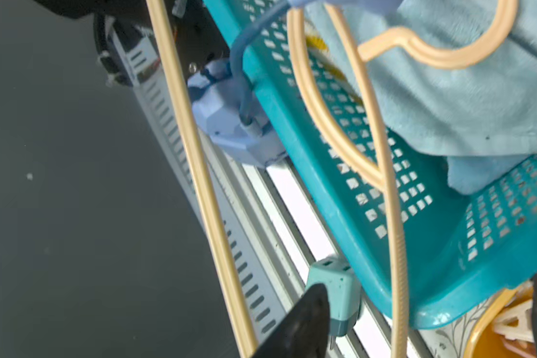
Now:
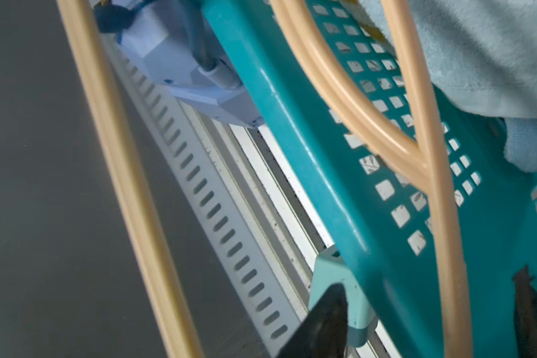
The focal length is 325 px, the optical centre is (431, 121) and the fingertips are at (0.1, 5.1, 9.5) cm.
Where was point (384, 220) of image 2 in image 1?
[361, 217]
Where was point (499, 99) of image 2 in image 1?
[441, 143]
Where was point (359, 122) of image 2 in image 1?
[346, 155]
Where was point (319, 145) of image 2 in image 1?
[322, 171]
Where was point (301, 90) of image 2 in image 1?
[312, 137]
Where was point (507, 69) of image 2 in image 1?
[445, 123]
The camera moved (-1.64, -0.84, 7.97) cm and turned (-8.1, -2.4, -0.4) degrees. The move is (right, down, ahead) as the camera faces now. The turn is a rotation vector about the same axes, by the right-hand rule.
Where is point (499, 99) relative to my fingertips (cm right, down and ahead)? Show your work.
Same point in image 1: (441, 143)
Lens distortion: small
Without the rotation = (441, 143) rotated by (8.1, 2.4, 0.4) degrees = (455, 97)
Disparity in x = 455 - 499 = -44 px
Pixels from centre = 455 - 431 = 24 px
Depth = (focal length × move right - pixels from centre × move ahead) / disparity = (325 × (-1.64) - 24 × 7.97) / (-44) = (-533 - 191.28) / (-44) = -724.28 / (-44) = 16.5 cm
Right of the camera = (x - centre x) × depth / focal length = (499 - 431) × 16.5 / 325 = 3.5 cm
Down from the camera = (y - centre y) × depth / focal length = (99 - 121) × 16.5 / 325 = -1.1 cm
Offset = (right, down, depth) - fingertips = (3.5, -1.1, 16.5) - (0.1, 5.1, 9.5) = (3.4, -6.2, 7.0) cm
If I closed now, would that point be between the fingertips? no
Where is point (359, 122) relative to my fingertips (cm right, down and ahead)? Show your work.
Same point in image 1: (346, 155)
Lens distortion: small, but non-square pixels can throw off triangulation
Depth ≈ 8.5 cm
Right of the camera = (x - centre x) × depth / focal length = (359 - 431) × 8.5 / 325 = -1.9 cm
Down from the camera = (y - centre y) × depth / focal length = (122 - 121) × 8.5 / 325 = 0.0 cm
Offset = (right, down, depth) - fingertips = (-1.9, 0.0, 8.5) - (0.1, 5.1, 9.5) = (-2.0, -5.1, -1.0) cm
If I closed now, would that point be between the fingertips? no
